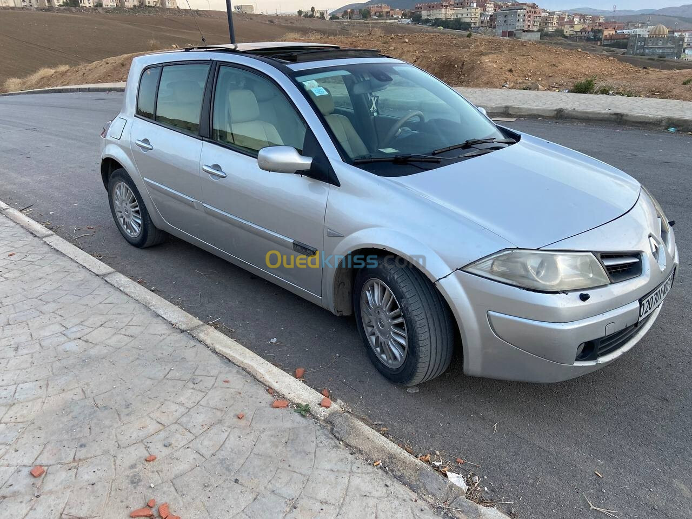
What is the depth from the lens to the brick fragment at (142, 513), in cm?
222.1
